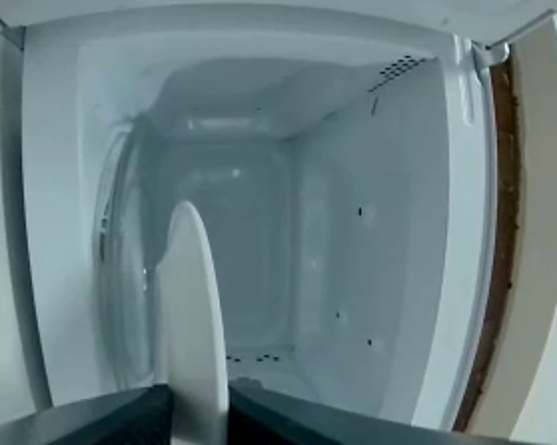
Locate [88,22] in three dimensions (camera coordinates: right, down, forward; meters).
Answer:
(-0.073, -0.087, 0.097)

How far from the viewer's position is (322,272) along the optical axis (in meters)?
0.329

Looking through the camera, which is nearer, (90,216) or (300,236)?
(90,216)

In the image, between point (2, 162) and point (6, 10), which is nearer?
point (6, 10)

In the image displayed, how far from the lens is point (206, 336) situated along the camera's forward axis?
8.9cm

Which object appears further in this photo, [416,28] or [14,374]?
[416,28]

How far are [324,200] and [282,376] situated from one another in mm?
217

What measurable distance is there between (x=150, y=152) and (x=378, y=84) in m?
0.205

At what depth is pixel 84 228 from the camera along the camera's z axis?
0.114m

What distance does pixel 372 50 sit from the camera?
0.149 metres

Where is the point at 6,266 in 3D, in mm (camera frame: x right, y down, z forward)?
(-118, 19, 98)

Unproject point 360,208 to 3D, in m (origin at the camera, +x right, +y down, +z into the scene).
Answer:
(0.067, -0.012, 0.257)

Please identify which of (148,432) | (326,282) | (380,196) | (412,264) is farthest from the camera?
(326,282)

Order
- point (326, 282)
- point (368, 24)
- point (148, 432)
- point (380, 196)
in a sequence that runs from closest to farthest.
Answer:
point (148, 432) < point (368, 24) < point (380, 196) < point (326, 282)

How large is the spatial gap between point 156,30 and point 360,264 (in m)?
0.222

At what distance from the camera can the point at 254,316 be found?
397 mm

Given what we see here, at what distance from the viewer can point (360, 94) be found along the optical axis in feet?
0.732

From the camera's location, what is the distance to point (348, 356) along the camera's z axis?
0.267 m

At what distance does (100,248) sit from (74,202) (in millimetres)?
27

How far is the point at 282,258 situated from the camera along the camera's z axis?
398 mm

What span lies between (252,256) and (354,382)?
0.195m

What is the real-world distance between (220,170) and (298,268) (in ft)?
0.507

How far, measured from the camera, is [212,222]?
0.368 m
